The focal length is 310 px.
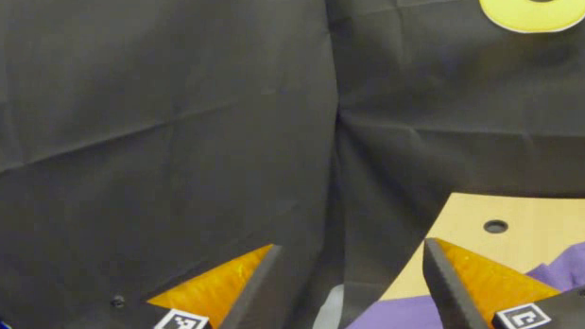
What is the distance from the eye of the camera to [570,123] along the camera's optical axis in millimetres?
523

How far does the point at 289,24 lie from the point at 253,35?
17.8cm

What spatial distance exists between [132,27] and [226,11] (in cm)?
29.8

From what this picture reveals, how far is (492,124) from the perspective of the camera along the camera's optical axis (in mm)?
704

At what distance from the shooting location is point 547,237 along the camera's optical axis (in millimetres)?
480

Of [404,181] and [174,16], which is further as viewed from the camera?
[404,181]

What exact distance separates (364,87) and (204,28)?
1.963ft

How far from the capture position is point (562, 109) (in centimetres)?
53.2

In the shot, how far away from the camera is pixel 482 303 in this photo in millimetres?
83

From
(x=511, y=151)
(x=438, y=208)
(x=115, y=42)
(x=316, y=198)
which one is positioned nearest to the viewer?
(x=115, y=42)

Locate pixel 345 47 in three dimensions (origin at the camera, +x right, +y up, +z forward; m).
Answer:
(0.188, 0.489, 1.027)

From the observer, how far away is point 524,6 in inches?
20.38

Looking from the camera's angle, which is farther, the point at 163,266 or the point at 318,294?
the point at 318,294

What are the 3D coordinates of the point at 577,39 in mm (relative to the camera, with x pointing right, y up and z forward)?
(706, 320, 435)

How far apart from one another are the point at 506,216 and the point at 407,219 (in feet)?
1.474

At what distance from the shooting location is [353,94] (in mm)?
1064

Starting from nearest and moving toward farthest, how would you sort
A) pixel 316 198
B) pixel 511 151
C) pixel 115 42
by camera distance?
pixel 115 42
pixel 511 151
pixel 316 198

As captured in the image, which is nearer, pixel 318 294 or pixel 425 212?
pixel 425 212

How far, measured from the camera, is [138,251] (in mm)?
645

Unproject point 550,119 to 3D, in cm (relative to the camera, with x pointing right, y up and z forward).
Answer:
(66.3, 9.9, 56.8)

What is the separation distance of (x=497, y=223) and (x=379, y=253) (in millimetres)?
665

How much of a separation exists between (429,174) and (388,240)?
1.305 ft

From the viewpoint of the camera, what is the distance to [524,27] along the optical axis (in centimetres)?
54.4
